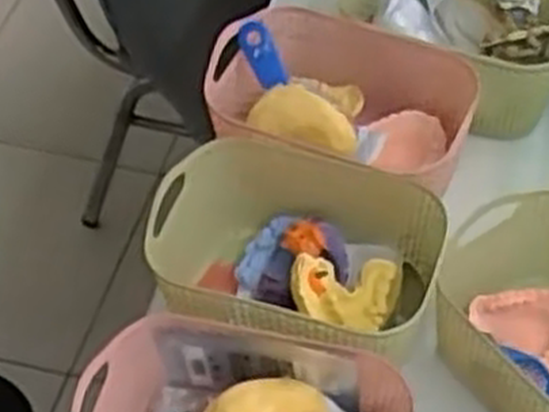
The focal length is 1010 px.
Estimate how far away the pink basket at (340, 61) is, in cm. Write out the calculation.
Endpoints: (209, 57), (469, 128)
Real span ≈ 18.4 cm
Span in pixels = sqrt((469 - 209)^2 + (128 - 57)^2) = 270 px
Distance = focal length * real span / span in pixels = 1010 * 18.4 / 270 = 68.8 cm
